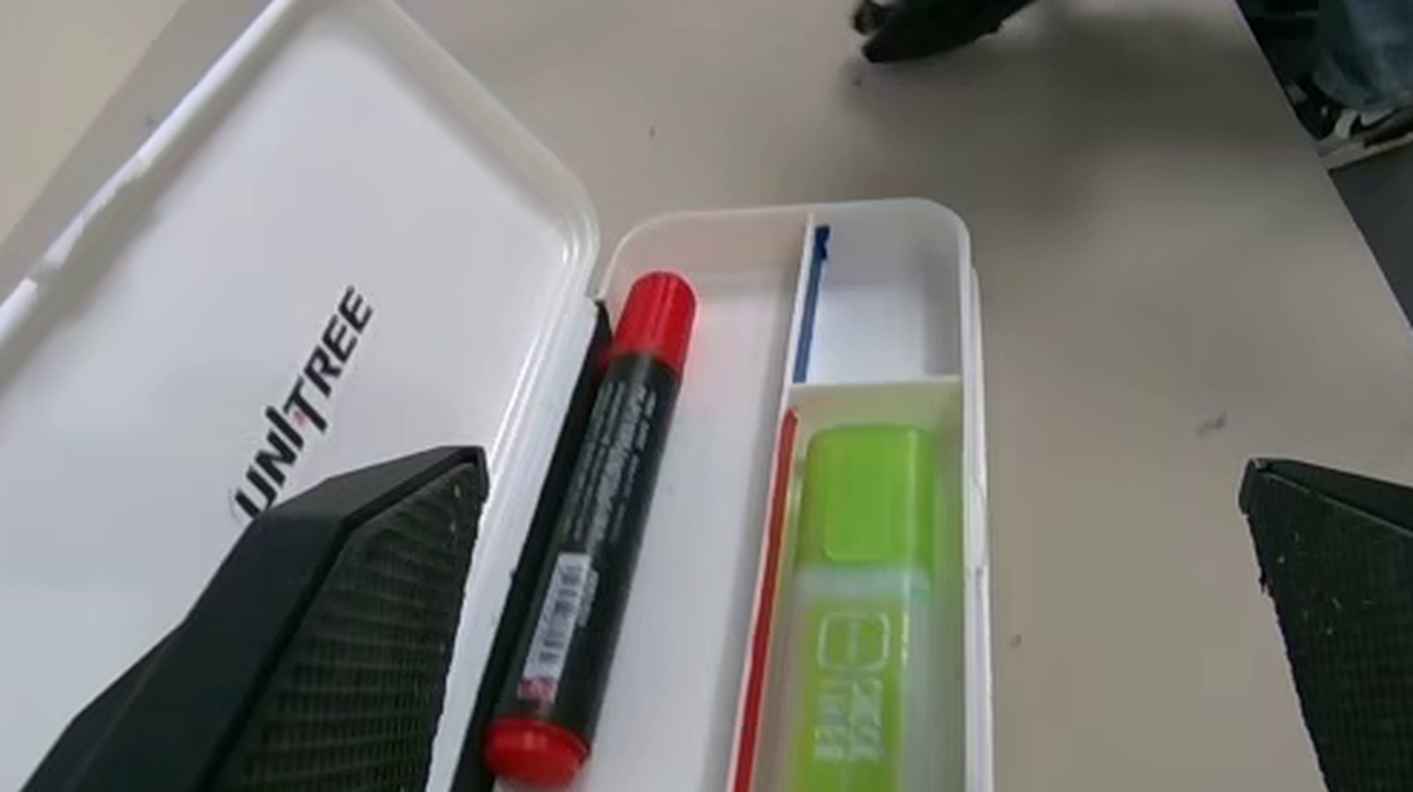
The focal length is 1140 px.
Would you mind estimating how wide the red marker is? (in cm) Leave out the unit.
1.6
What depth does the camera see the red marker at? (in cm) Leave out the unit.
18.5
